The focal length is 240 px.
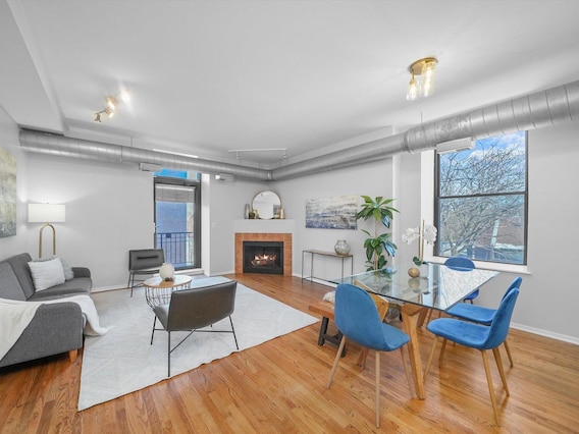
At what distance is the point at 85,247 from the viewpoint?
13.4 feet

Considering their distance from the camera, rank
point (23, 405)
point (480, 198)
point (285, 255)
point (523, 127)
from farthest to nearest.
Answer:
point (285, 255) → point (480, 198) → point (523, 127) → point (23, 405)

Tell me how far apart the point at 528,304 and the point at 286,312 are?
2.98 meters

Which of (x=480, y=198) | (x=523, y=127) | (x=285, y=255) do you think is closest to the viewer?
(x=523, y=127)

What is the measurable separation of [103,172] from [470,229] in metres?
6.26

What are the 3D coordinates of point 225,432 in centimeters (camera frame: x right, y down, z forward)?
(-41, 137, 153)

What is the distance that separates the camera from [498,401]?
192 cm

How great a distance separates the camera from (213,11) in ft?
5.48

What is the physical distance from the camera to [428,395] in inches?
76.8

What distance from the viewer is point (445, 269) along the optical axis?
3.00m

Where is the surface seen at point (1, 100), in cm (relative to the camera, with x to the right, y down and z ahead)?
(-311, -126, 246)

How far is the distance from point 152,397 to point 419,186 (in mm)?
4172

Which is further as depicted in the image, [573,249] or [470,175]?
[470,175]

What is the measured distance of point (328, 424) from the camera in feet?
5.35

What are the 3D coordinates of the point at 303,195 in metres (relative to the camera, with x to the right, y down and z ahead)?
(0.29, -0.50, 5.61)

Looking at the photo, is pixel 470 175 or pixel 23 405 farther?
pixel 470 175

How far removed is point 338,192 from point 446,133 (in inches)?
81.8

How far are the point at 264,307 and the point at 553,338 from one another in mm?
3435

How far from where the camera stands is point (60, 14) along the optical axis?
1.64m

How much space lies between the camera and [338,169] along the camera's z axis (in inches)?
192

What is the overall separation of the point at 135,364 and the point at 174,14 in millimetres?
2882

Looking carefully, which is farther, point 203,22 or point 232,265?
point 232,265

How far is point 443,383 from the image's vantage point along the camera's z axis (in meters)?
2.10
